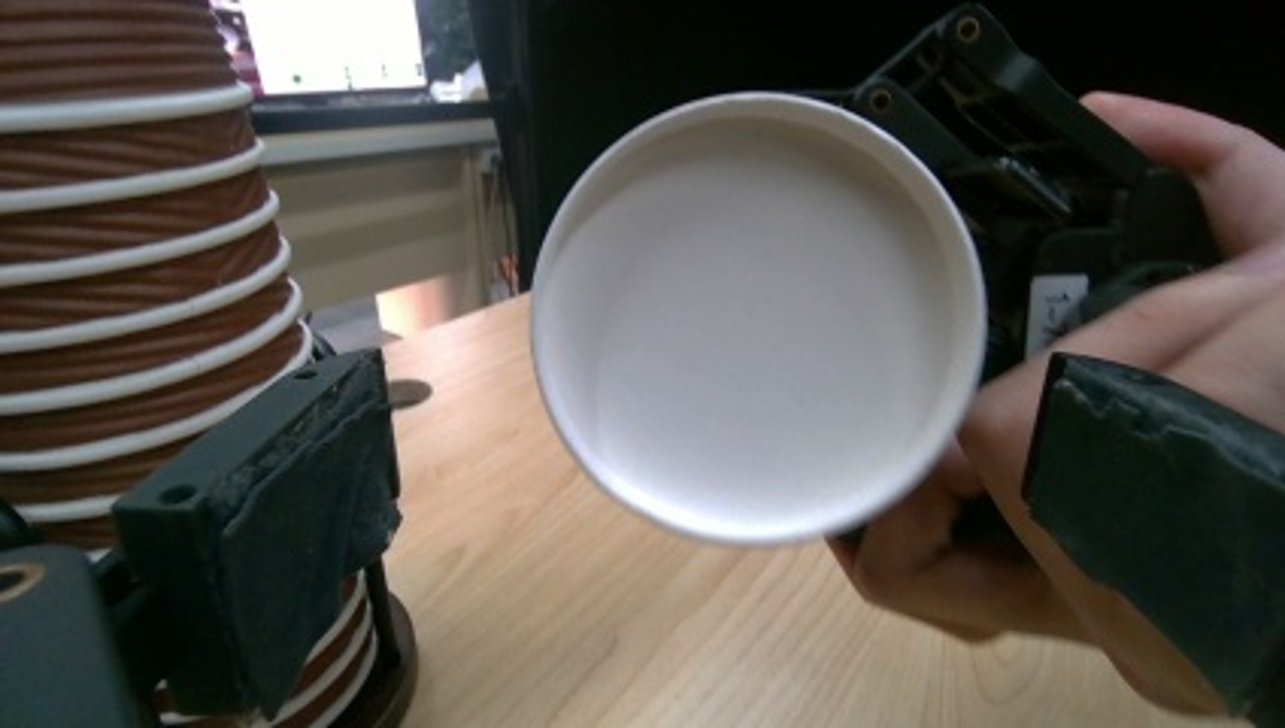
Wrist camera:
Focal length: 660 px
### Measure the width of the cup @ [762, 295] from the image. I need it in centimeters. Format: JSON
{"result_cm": 5.3}

